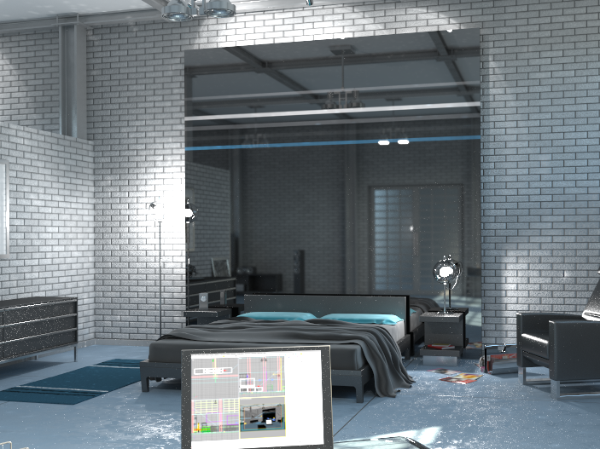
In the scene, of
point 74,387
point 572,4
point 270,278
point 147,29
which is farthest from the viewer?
point 147,29

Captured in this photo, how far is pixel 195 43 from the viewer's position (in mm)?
9073

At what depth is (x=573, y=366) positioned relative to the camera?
585 cm

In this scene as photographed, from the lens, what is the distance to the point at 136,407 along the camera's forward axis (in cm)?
584

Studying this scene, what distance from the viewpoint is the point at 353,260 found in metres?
8.28

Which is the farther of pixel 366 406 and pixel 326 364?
pixel 366 406

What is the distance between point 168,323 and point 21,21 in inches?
163

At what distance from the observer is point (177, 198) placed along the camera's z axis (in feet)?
29.9

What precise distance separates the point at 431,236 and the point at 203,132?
2.91m

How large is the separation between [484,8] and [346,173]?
90.6 inches

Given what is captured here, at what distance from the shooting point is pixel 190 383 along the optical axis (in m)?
1.91

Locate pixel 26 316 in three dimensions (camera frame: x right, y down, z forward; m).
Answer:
(-2.61, 0.89, 7.39)

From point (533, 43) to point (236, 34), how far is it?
11.1 ft

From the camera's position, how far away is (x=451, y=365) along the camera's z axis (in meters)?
7.47

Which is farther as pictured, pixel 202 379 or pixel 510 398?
pixel 510 398

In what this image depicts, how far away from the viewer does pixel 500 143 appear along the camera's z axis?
26.1 ft

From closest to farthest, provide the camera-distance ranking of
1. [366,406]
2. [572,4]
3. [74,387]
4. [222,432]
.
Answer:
[222,432] < [366,406] < [74,387] < [572,4]

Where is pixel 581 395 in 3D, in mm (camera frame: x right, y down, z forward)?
(2229, 1359, 5863)

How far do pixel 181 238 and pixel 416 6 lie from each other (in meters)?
3.80

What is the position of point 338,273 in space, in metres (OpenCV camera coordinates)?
(0.43, 0.54, 8.33)

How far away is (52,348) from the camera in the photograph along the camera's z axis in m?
7.72

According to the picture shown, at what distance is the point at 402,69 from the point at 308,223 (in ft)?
6.47
